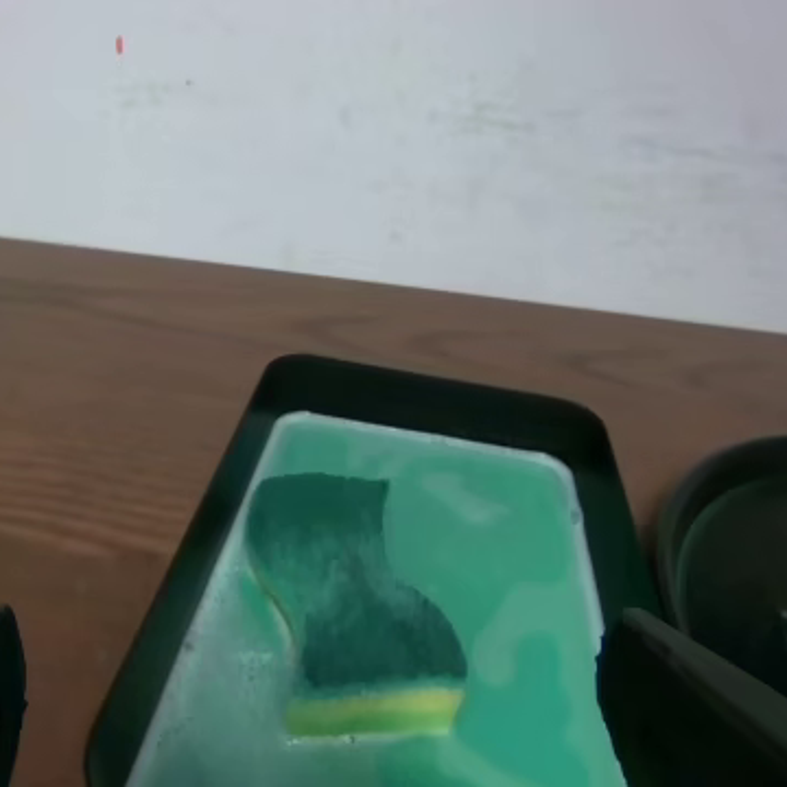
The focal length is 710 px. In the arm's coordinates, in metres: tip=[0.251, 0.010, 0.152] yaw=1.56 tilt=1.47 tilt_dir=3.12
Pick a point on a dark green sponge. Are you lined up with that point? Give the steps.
Dark green sponge: at (379, 680)
Where the gripper would land if lowered straight down: below the image
Offset right in the image ≈ 0.037 m
Offset up in the image ≈ 0.091 m
Image right, in the arm's axes = (cos(yaw), sin(yaw)) = (cos(1.56), sin(1.56)) = (0.011, 1.000)
Image up, in the arm's axes = (-sin(yaw), cos(yaw)) = (-1.000, 0.011)
Move = offset right × image right + offset up × image up = 0.037 × (0.011, 1.000) + 0.091 × (-1.000, 0.011) = (-0.091, 0.038) m
Target = tip + move = (0.251, 0.010) + (-0.091, 0.038) = (0.160, 0.048) m
Distance to move = √((-0.091)² + 0.038²) = 0.099 m
Lined up (within 0.02 m)? 0.099 ≥ 0.02, so no
